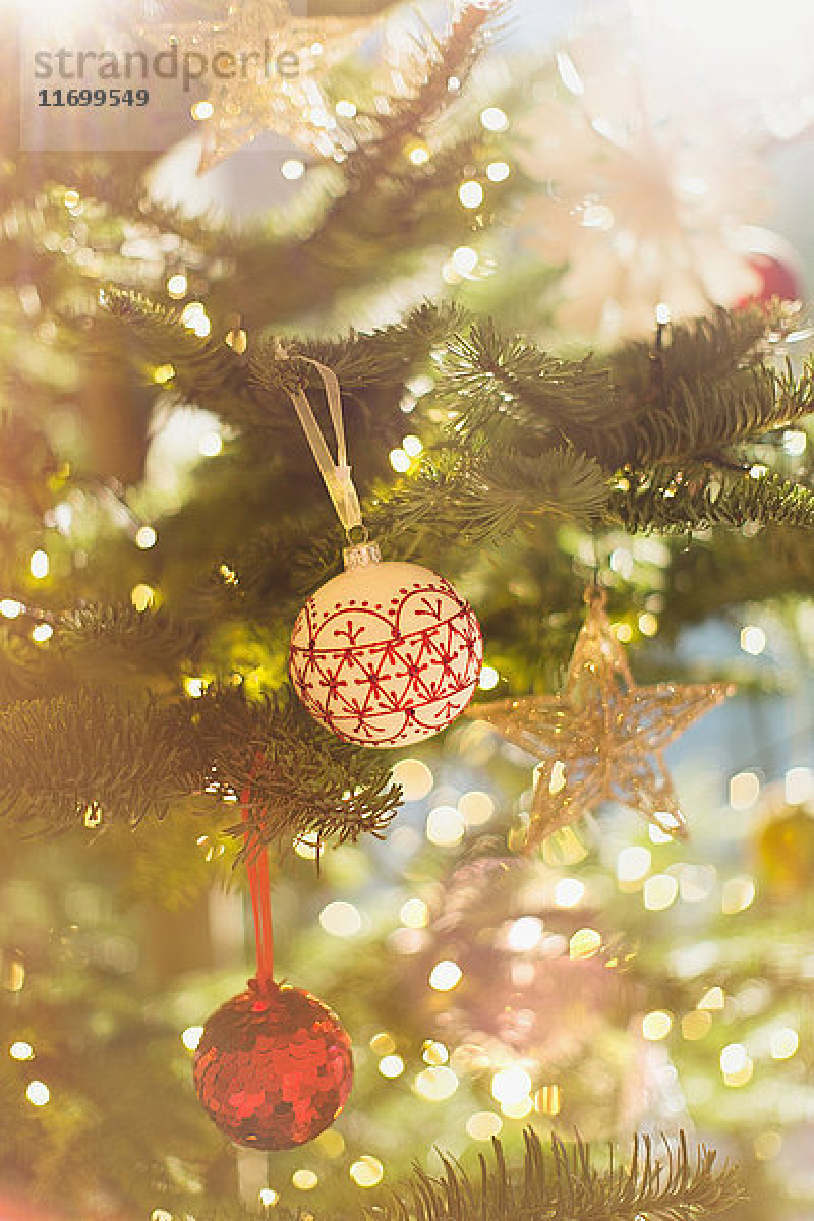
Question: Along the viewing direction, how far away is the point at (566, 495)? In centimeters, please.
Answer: 55.6cm.

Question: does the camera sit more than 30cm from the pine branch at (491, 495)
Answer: Yes.

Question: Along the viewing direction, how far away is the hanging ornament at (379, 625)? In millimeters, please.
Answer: 536mm.

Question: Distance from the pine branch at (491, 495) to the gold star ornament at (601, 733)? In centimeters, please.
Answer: 15.1cm.

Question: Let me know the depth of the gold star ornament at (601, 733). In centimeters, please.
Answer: 66.2cm.

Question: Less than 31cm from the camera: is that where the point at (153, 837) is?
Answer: No.

